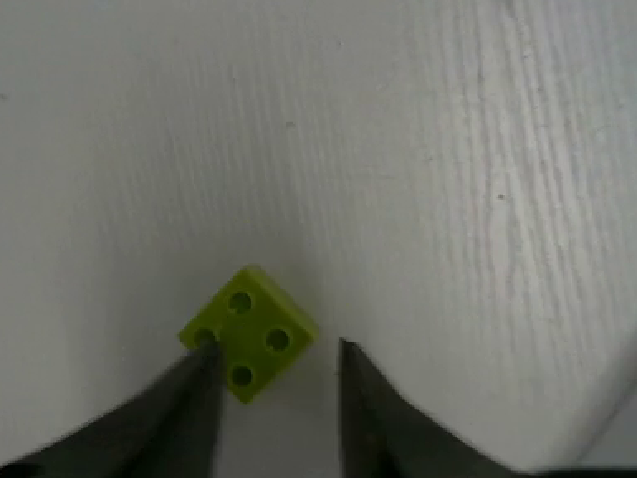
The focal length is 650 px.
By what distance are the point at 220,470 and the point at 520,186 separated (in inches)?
5.49

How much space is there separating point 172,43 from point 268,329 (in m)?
0.102

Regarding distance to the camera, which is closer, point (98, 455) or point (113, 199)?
point (98, 455)

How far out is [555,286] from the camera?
0.208 metres

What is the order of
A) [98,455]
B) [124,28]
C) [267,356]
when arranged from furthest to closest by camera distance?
[124,28] > [267,356] > [98,455]

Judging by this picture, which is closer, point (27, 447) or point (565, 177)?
point (565, 177)

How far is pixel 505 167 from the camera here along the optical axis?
0.688 ft

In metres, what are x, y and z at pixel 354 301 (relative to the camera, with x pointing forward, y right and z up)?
(0.215, 0.012, -0.021)

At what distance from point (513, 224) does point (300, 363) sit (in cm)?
8.3

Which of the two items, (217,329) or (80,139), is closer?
(217,329)

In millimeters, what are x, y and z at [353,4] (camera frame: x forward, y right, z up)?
(214, 11, 75)

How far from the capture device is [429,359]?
213 millimetres

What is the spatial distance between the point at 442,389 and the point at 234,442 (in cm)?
7.4

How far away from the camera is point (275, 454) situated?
8.62 inches

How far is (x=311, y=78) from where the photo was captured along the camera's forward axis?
0.216 m

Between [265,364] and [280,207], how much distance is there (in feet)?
0.173

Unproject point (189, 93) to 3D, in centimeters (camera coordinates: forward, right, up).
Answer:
(22.1, -4.3, 4.9)

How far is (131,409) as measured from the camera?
101 mm

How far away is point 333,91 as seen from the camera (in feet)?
0.707

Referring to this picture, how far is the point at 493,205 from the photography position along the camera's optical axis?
0.210 metres

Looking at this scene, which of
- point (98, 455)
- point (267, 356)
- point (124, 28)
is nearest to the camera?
point (98, 455)

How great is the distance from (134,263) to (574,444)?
0.159 m

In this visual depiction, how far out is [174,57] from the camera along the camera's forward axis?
0.726 feet
